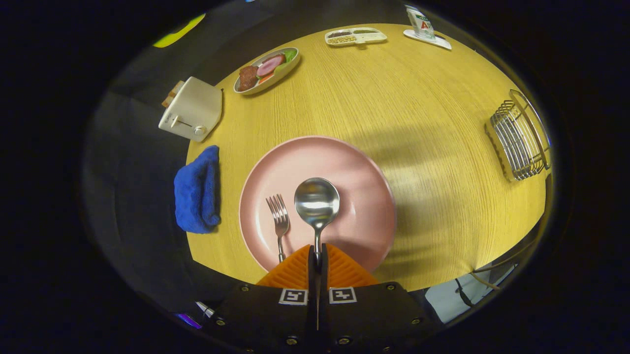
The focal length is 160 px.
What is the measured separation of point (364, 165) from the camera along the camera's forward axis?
16.5cm

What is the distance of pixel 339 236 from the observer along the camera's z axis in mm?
174

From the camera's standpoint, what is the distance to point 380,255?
0.138 meters

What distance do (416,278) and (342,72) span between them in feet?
1.296

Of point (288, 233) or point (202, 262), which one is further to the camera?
point (202, 262)

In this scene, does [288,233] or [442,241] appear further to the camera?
[288,233]

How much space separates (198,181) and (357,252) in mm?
300

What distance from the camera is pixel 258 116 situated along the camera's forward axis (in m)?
0.291

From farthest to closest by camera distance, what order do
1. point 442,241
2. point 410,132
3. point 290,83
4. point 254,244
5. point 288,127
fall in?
point 290,83, point 288,127, point 254,244, point 410,132, point 442,241

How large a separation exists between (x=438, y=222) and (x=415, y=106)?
0.176 m

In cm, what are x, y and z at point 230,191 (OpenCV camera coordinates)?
(-17.2, 2.7, 27.1)

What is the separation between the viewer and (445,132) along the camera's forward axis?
0.479 ft

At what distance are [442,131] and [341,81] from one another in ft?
0.631

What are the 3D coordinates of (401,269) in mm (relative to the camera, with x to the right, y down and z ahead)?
(95, 120, 136)

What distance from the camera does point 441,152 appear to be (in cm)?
14.5

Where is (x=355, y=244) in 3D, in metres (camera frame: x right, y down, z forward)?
(0.040, 0.085, 0.164)

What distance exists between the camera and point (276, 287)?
0.073 metres

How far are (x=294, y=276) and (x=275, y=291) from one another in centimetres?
2.8

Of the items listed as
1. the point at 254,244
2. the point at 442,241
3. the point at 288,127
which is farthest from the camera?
the point at 288,127

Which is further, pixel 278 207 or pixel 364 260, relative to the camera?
pixel 278 207

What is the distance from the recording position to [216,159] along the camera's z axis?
11.81 inches

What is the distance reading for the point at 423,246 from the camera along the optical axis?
13.3cm

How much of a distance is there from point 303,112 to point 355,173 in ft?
0.498
